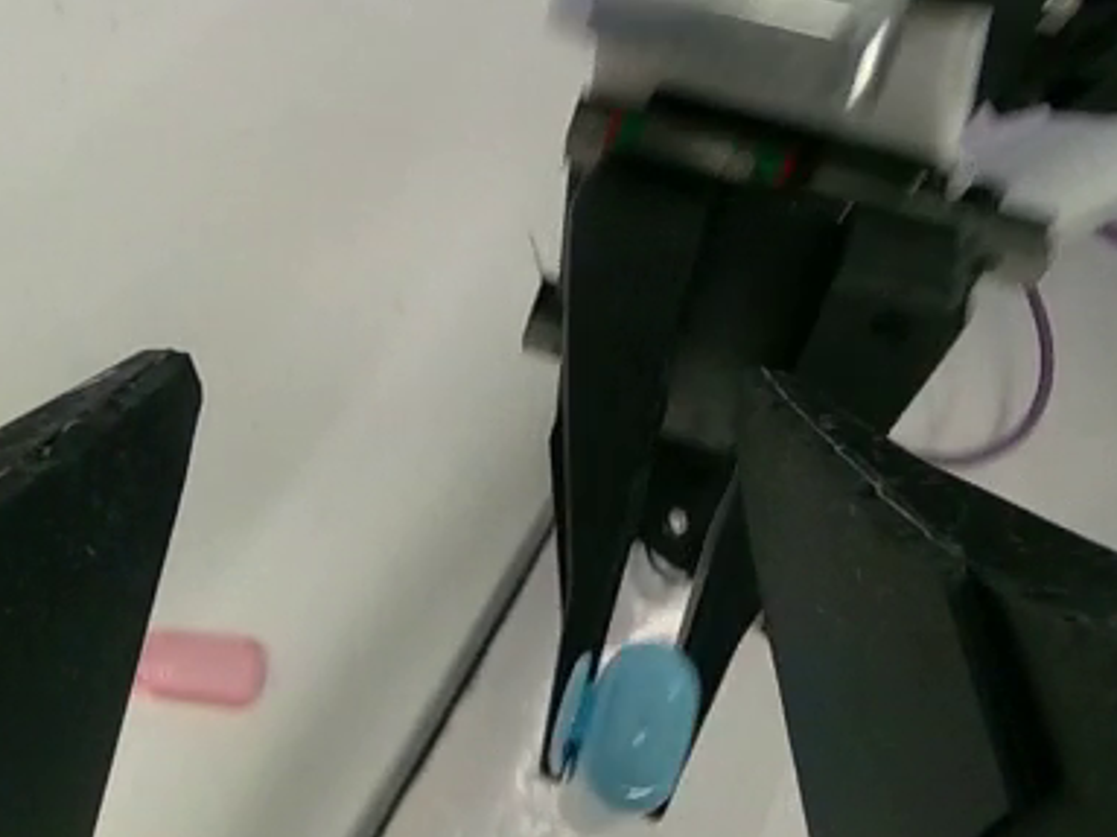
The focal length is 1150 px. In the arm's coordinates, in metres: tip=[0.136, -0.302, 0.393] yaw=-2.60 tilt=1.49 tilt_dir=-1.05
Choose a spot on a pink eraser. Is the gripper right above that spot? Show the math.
Pink eraser: at (202, 669)
Where the gripper would land: (184, 824)
Error right in the image ≈ -0.003 m
Error up in the image ≈ 0.057 m
Image right, in the arm's axes = (cos(yaw), sin(yaw)) = (cos(-2.60), sin(-2.60)) = (-0.857, -0.516)
Image up, in the arm's axes = (-sin(yaw), cos(yaw)) = (0.516, -0.857)
Move = error right × image right + error up × image up = -0.003 × (-0.857, -0.516) + 0.057 × (0.516, -0.857) = (0.032, -0.047) m
New position = tip + move = (0.136, -0.302) + (0.032, -0.047) = (0.168, -0.349) m
Length of the move = √(0.032² + (-0.047)²) = 0.057 m
Lined up (within 0.02 m)? 0.057 ≥ 0.02, so no
